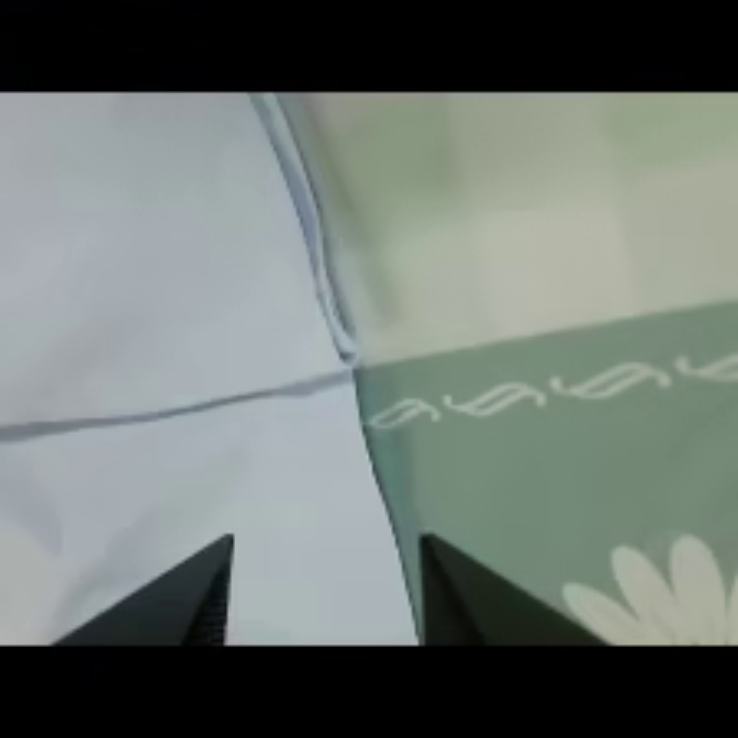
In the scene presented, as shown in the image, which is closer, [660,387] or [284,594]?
[660,387]

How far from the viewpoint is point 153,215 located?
29.4 centimetres

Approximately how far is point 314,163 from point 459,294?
67mm

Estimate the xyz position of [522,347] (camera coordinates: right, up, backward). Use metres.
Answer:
(0.067, 0.021, -0.249)

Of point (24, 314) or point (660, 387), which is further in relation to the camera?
point (24, 314)

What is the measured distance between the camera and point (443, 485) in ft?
0.925

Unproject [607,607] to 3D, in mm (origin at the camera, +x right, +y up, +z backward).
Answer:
(103, -71, -270)

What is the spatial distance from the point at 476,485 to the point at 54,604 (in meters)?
0.248

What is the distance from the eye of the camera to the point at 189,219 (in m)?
0.287

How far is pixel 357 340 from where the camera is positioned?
27.5 cm

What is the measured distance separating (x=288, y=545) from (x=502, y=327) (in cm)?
13.7

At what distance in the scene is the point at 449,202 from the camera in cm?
24.3

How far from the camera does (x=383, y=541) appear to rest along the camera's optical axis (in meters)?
0.303

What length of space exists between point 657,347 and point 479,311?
0.056m

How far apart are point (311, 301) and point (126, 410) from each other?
4.34 inches

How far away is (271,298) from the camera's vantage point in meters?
0.284

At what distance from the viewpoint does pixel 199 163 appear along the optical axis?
10.89 inches

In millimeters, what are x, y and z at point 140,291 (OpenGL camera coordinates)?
(-74, 49, -311)

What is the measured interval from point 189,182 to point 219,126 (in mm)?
25

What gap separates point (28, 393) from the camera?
360mm
